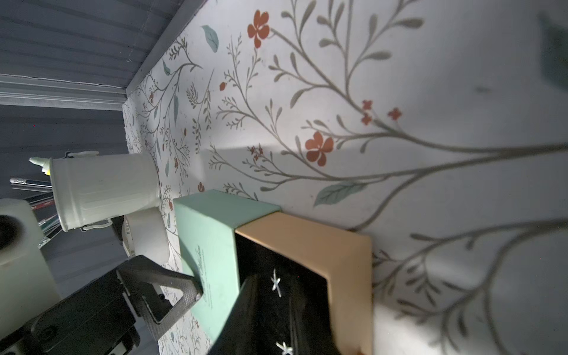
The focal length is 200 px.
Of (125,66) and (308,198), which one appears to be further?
(125,66)

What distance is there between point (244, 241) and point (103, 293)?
13.9cm

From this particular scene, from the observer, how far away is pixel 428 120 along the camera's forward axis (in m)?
0.065

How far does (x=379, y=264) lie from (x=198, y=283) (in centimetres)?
12.2

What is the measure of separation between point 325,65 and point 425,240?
0.076m

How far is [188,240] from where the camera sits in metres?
0.148

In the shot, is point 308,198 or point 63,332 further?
point 63,332

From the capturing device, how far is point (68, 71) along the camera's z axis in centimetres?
37.8

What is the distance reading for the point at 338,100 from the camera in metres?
0.086

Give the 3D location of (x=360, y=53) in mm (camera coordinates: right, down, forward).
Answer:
(33, -44, 77)

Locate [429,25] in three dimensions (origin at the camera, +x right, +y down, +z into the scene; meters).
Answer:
(0.048, -0.043, 0.061)

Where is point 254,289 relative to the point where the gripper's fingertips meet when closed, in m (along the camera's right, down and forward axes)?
(-0.009, -0.005, -0.011)

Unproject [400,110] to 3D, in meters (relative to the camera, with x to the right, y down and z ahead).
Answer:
(0.044, -0.021, 0.070)

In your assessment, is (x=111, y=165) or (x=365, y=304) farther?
(x=111, y=165)

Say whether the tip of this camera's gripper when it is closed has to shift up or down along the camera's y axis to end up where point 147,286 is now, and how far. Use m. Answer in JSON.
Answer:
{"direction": "down", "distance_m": 0.034}

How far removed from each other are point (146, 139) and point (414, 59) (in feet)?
1.239

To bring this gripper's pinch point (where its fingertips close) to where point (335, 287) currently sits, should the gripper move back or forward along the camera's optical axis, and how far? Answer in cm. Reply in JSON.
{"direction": "back", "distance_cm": 2.8}

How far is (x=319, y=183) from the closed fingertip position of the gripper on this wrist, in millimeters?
51

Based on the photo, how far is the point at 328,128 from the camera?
0.091 metres

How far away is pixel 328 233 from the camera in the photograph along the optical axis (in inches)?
3.55

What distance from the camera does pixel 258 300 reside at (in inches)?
3.27

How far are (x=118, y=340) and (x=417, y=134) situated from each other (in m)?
0.236

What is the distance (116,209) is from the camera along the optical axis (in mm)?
290

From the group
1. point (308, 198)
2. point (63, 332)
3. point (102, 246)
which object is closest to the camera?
point (308, 198)

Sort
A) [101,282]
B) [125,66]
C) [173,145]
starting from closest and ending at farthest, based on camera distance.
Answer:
[101,282] < [173,145] < [125,66]

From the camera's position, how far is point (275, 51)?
0.108 m

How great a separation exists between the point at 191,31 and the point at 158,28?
0.140 m
